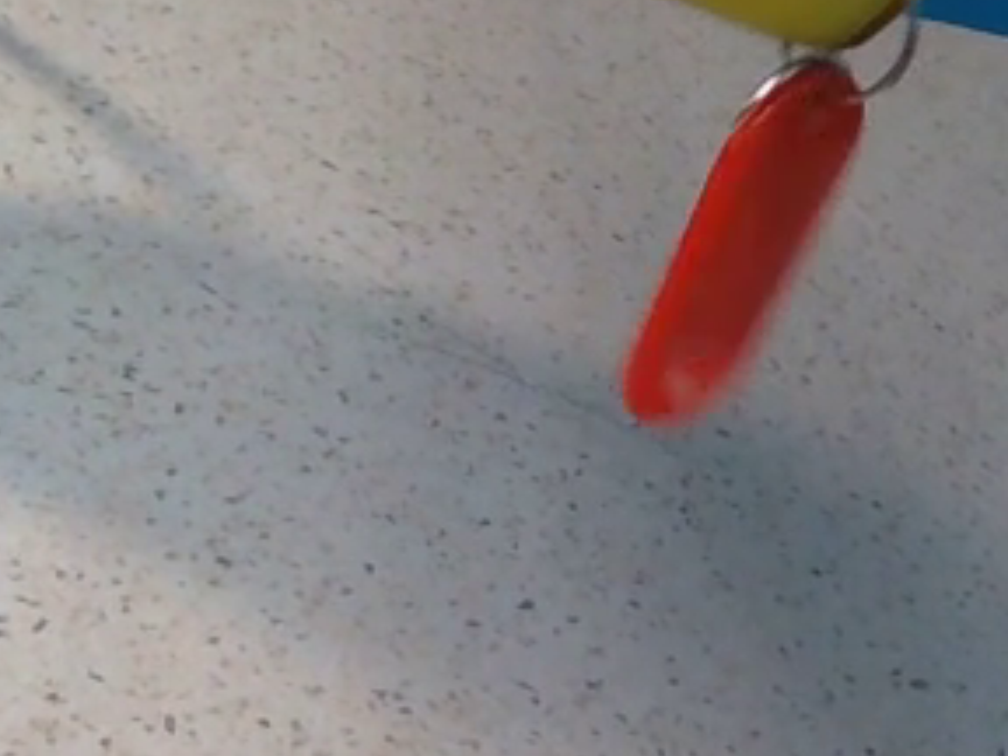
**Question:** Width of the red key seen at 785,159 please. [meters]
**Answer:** 0.012 m.

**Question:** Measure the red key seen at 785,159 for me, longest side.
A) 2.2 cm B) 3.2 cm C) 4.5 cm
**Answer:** C)

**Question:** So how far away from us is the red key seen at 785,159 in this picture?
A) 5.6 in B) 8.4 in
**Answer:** A)

